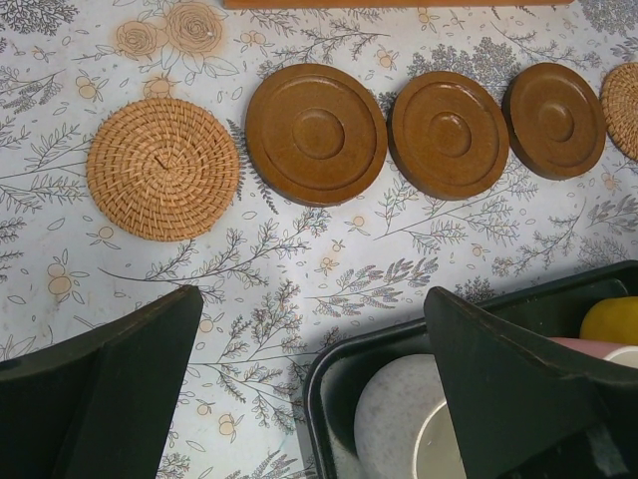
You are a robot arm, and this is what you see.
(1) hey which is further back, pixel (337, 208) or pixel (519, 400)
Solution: pixel (337, 208)
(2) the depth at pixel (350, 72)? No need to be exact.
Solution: 313mm
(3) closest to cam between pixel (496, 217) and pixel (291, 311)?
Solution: pixel (291, 311)
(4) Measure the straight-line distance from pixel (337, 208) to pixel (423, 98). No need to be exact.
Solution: 119mm
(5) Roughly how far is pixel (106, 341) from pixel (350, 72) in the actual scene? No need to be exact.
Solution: 286mm
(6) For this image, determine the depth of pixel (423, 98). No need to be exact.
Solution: 317mm
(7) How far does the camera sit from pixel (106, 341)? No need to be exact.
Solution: 90mm
